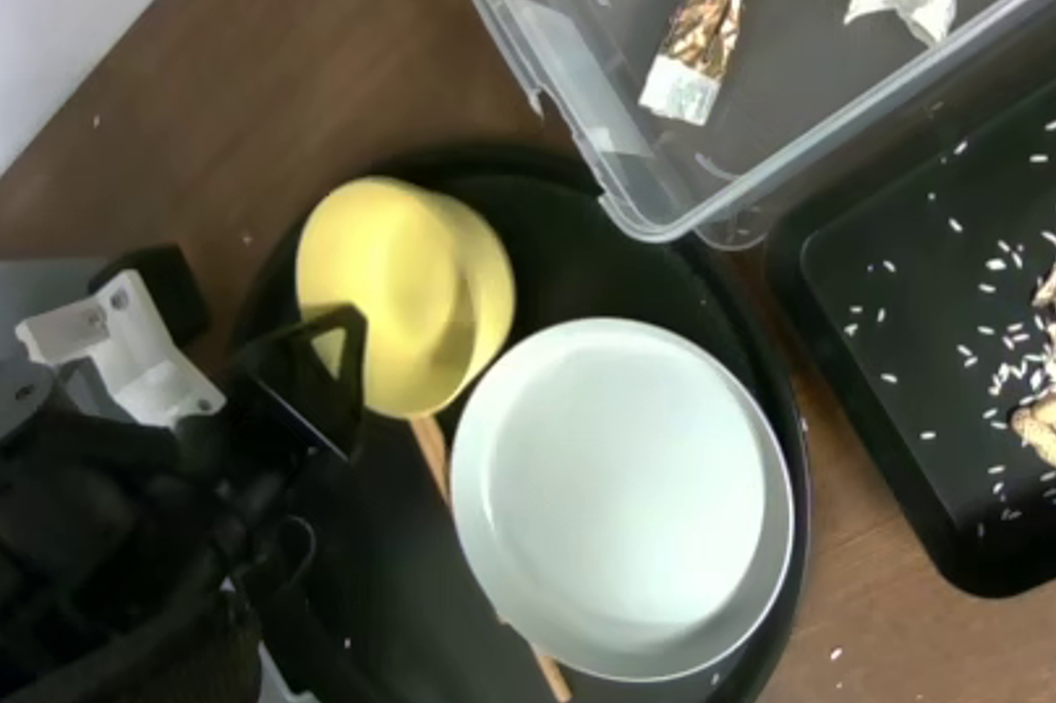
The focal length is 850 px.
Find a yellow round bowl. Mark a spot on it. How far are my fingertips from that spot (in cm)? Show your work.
Where the fingertips would meet: pixel (654, 641), depth: about 9.5 cm
Yellow round bowl: pixel (398, 249), depth: about 45.3 cm
Ahead = object depth - fingertip depth = 45.3 - 9.5 = 35.8 cm
Right of the fingertips: about -13.7 cm
Down from the fingertips: about -7.8 cm
Total distance = sqrt(ahead^2 + right^2 + down^2) = sqrt(35.8^2 + (-13.7)^2 + (-7.8)^2) = 39.1 cm
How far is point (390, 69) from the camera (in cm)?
47.6
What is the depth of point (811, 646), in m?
0.42
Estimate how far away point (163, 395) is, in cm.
35.2
